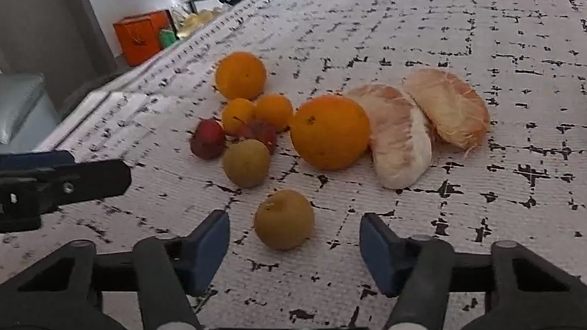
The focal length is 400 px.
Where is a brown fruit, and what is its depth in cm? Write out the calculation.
Pixel: (285, 219)
Endpoints: (262, 242), (307, 199)
Apparent size = sqrt((307 - 262)**2 + (242 - 199)**2) = 62 px
Physical size ~ 2.8 cm
Distance from the camera = focal length * physical size / apparent size = 400 * 2.8 / 62 = 18.1 cm
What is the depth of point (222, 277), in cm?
17.4
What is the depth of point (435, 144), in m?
0.214
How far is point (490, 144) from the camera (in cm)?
20.1
